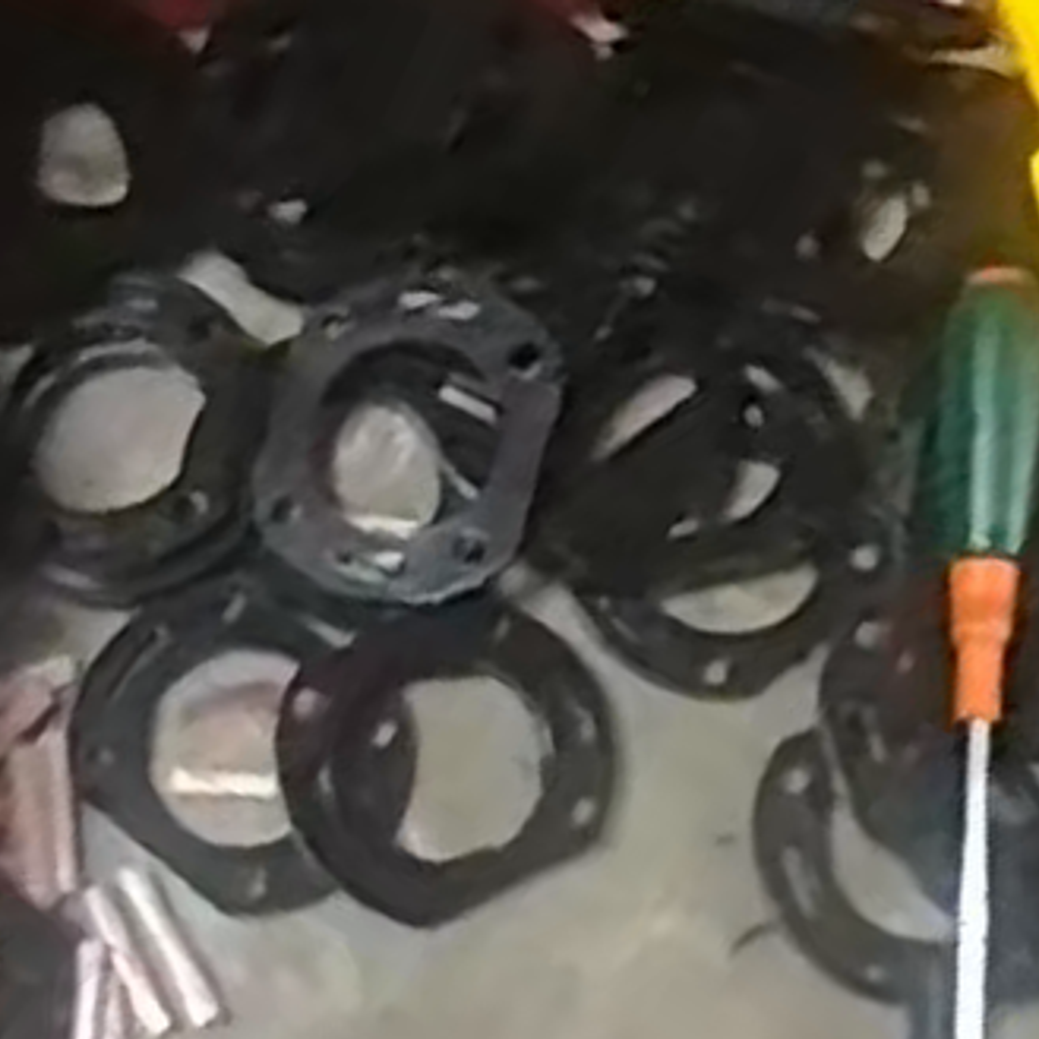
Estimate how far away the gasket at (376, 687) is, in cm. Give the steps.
Edges: (295, 831), (596, 675)
Actual size ≈ 5.9 cm
Apparent size = √((596 − 295)² + (831 − 675)²) = 339 px
Focal length ≈ 2100 px
Depth = focal length × actual size ÷ apparent size = 2100 × 5.9 ÷ 339 = 36.5 cm
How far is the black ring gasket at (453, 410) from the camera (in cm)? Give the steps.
Edges: (408, 271), (408, 607)
Actual size ≈ 6.0 cm
Apparent size = 607 − 271 = 336 px
Depth = focal length × actual size ÷ apparent size = 2100 × 6.0 ÷ 336 = 37.5 cm
